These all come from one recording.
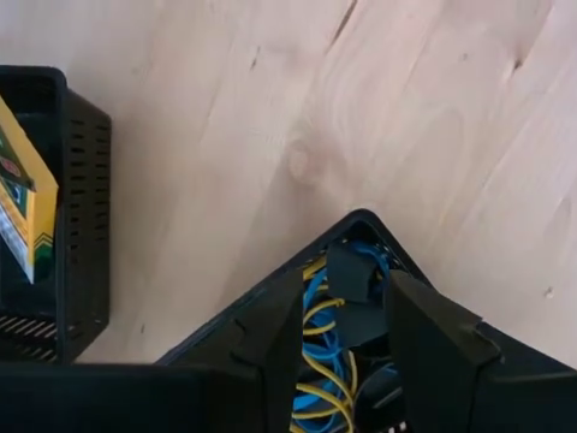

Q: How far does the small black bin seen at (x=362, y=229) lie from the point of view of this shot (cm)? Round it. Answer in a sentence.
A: I'd say 16 cm.
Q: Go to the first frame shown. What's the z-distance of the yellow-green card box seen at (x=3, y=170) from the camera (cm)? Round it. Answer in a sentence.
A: It's about 17 cm away.
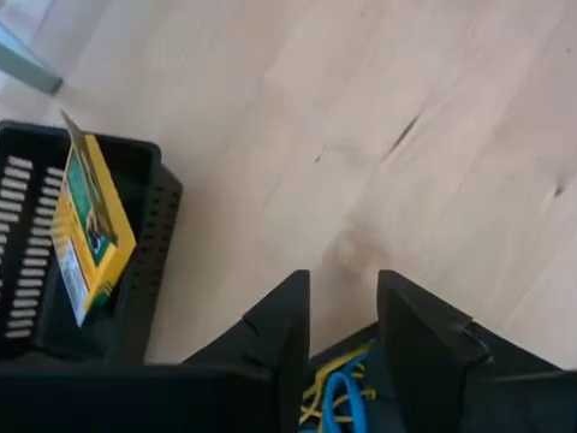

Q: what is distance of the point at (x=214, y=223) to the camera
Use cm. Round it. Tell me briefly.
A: 25 cm from the camera.
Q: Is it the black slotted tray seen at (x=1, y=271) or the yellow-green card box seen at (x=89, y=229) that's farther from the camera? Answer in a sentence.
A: I'd go with the black slotted tray.
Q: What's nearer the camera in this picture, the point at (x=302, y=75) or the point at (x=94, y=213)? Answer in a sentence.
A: The point at (x=94, y=213) is the nearer one.
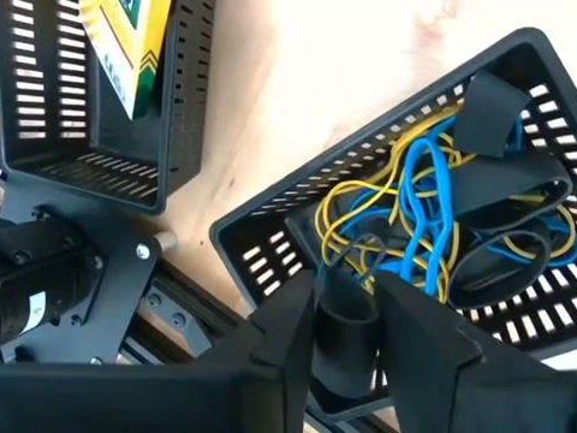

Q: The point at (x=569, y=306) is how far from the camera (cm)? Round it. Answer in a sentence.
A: That's 15 cm.
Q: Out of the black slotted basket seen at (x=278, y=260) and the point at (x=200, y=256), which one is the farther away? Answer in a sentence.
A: The farther one is the point at (x=200, y=256).
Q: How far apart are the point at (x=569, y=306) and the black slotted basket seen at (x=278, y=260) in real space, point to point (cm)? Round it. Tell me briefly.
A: ~13 cm
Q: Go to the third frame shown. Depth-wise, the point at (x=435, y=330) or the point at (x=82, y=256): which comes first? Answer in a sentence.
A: It's the point at (x=435, y=330).
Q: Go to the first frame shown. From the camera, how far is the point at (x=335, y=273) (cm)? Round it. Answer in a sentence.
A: It's about 17 cm away.
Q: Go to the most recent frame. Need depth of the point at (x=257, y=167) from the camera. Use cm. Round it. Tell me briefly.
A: Estimated at 23 cm.
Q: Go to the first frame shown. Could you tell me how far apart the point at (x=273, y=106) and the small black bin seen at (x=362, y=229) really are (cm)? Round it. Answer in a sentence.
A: I get 9 cm.
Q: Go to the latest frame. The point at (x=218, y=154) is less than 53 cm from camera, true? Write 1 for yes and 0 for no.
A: 1
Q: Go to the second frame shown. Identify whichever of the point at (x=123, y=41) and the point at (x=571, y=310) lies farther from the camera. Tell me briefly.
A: Probably the point at (x=123, y=41).
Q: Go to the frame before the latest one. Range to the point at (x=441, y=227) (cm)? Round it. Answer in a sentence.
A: I'd estimate 22 cm.
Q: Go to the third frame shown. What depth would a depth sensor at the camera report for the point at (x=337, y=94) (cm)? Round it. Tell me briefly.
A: Approximately 21 cm.
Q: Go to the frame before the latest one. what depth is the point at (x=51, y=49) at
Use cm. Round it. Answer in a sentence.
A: The point at (x=51, y=49) sits about 31 cm away.
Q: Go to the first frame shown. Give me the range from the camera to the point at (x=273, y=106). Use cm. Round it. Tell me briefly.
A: 21 cm or so.
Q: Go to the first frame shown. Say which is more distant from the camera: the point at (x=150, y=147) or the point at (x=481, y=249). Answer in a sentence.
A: The point at (x=150, y=147) is further away.
